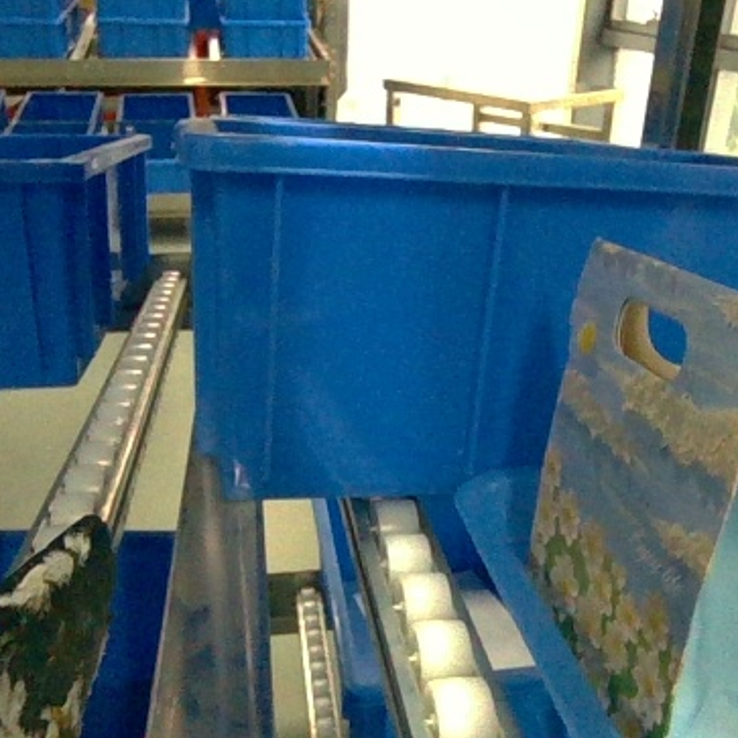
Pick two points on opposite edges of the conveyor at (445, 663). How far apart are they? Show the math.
Actual size ≈ 4.2 cm
Opposite edges: (388, 688), (483, 647)
Size in the image = √((483 − 388)² + (688 − 647)²) = 103 px
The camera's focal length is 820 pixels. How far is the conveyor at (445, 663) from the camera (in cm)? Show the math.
Depth = focal length × actual size ÷ size in the image = 820 × 4.2 ÷ 103 = 33.4 cm
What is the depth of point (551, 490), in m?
0.337
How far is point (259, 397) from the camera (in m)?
0.383
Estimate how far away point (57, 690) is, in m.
0.084
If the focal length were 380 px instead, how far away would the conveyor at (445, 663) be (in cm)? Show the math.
Depth = focal length × actual size ÷ size in the image = 380 × 4.2 ÷ 103 = 15.5 cm
